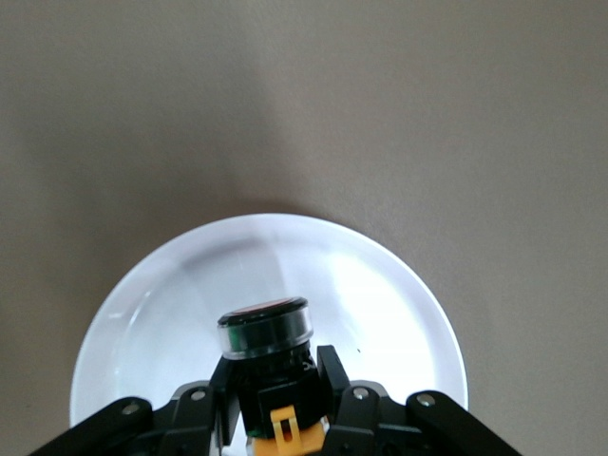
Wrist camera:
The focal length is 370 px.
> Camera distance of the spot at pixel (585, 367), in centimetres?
19.8 cm.
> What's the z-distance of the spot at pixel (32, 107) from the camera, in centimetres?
17.7 cm.
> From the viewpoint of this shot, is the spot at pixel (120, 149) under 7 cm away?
No.
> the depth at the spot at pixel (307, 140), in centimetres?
18.5 cm.
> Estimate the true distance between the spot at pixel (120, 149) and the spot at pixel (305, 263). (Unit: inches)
4.2 in.
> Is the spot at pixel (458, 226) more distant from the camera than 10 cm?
Yes.
